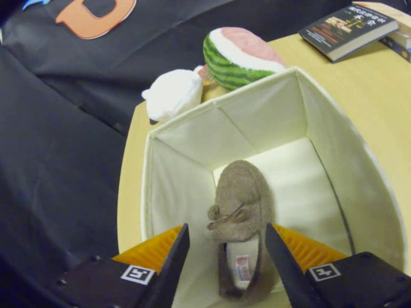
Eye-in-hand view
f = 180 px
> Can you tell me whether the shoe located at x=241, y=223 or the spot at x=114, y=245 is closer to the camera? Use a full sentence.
Between the shoe located at x=241, y=223 and the spot at x=114, y=245, the one more in the foreground is the shoe located at x=241, y=223.
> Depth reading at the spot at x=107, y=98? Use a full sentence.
Relative to the camera, the spot at x=107, y=98 sits at a depth of 74.2 cm.
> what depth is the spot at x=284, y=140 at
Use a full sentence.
The spot at x=284, y=140 is at a depth of 27.1 cm.
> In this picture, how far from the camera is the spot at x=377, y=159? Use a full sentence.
Along the camera's viewing axis, the spot at x=377, y=159 is 18.5 cm out.
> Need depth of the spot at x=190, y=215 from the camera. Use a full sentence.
In camera coordinates, the spot at x=190, y=215 has a depth of 23.7 cm.
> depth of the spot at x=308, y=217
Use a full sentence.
The camera is separated from the spot at x=308, y=217 by 20.5 cm.
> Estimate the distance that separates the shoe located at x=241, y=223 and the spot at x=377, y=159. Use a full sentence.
The real-world distance between the shoe located at x=241, y=223 and the spot at x=377, y=159 is approximately 23.7 cm.
